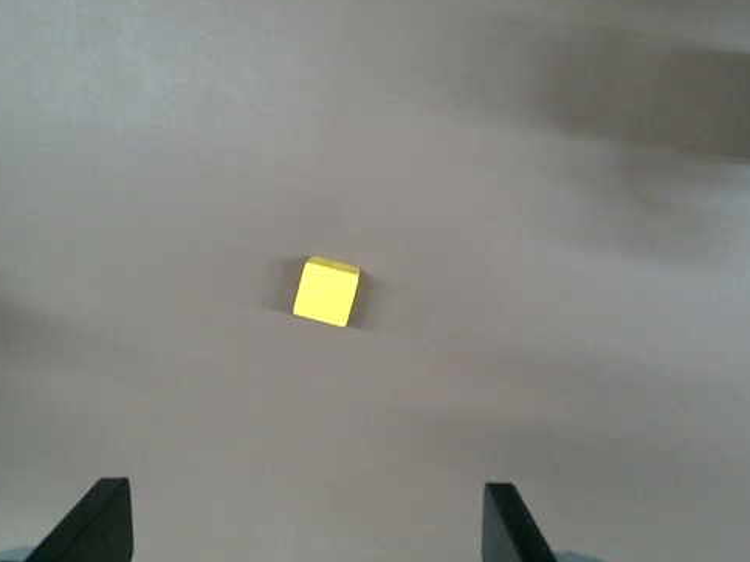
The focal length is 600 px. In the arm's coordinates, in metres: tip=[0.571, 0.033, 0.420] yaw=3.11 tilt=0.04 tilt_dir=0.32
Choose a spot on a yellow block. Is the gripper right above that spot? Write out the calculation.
Yellow block: at (329, 284)
Going straight down, the gripper lands at: (353, 291)
Gap right in the image: about -0.022 m
Gap up in the image: about 0.006 m
Image right, in the arm's axes = (cos(yaw), sin(yaw)) = (cos(3.11), sin(3.11)) = (-1.000, 0.032)
Image up, in the arm's axes = (-sin(yaw), cos(yaw)) = (-0.032, -1.000)
Move = gap right * image right + gap up * image up = -0.022 * (-1.000, 0.032) + 0.006 * (-0.032, -1.000) = (0.022, -0.007) m
Goal = tip + move = (0.571, 0.033) + (0.022, -0.007) = (0.593, 0.026) m
Length of the move = sqrt(0.022^2 + (-0.007)^2) = 0.023 m
Lined up (within 0.02 m)? 0.023 >= 0.02, so no
